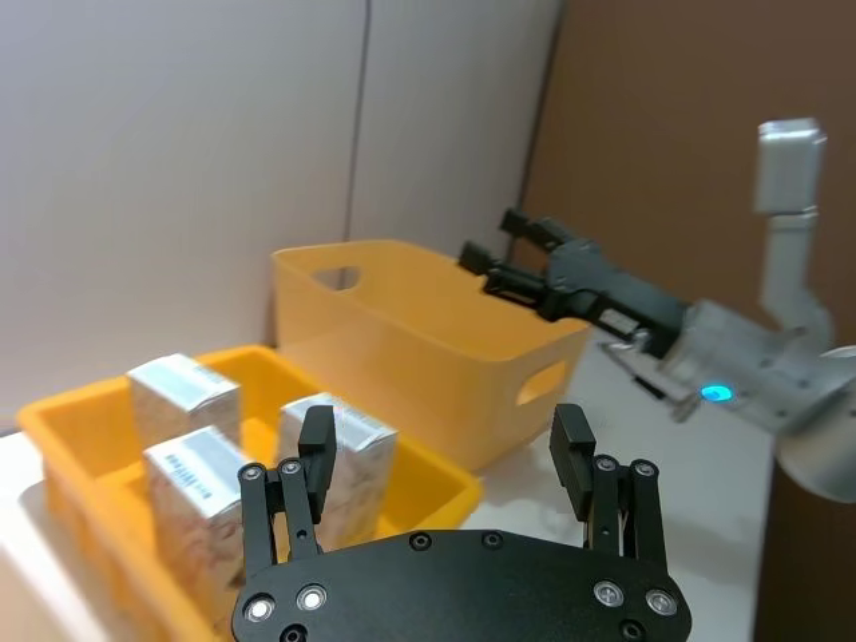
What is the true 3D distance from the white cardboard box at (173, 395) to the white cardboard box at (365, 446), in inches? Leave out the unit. 4.7
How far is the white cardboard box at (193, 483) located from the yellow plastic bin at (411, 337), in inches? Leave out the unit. 8.2
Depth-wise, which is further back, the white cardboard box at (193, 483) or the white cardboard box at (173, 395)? white cardboard box at (173, 395)
